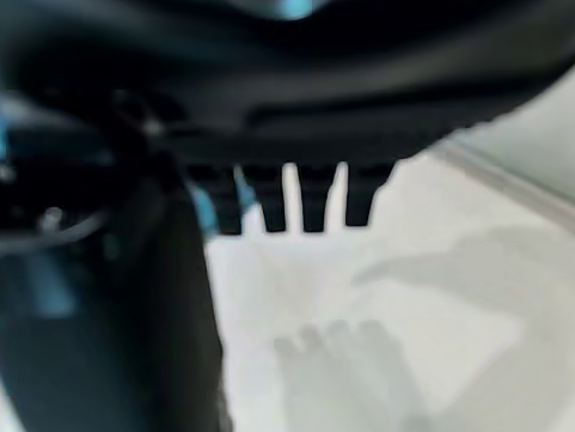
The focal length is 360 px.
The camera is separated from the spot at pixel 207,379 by 8 centimetres.
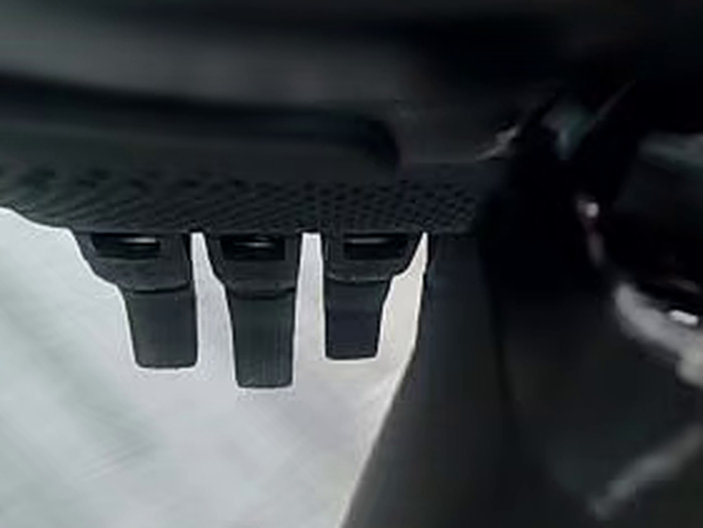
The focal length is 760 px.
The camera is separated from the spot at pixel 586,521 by 6 centimetres.
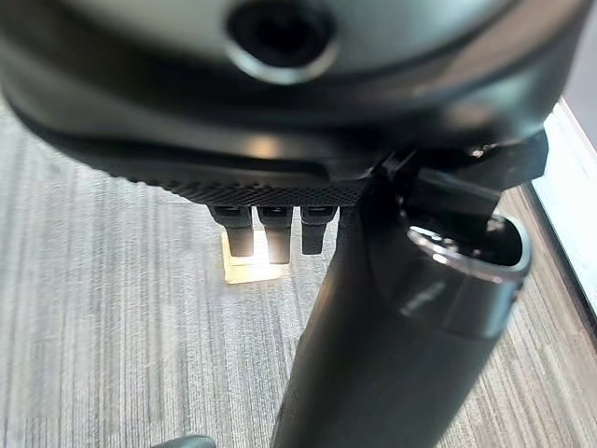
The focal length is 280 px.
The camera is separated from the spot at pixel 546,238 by 102 centimetres.
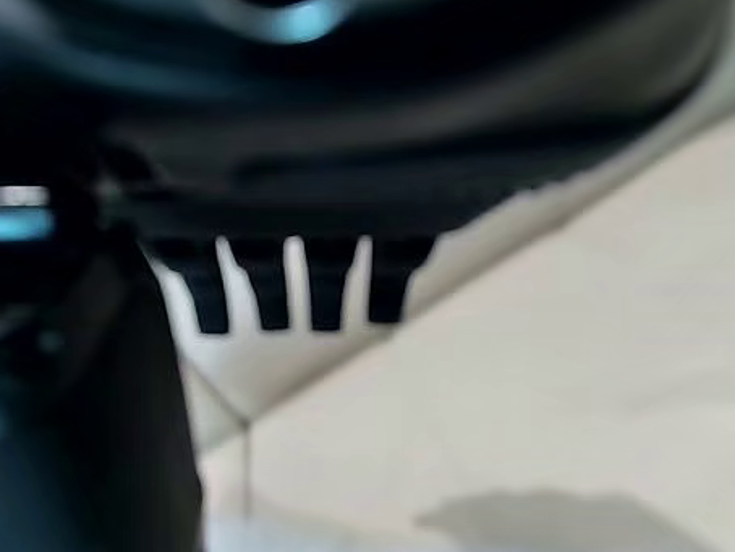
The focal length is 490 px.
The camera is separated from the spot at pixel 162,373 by 7 centimetres.
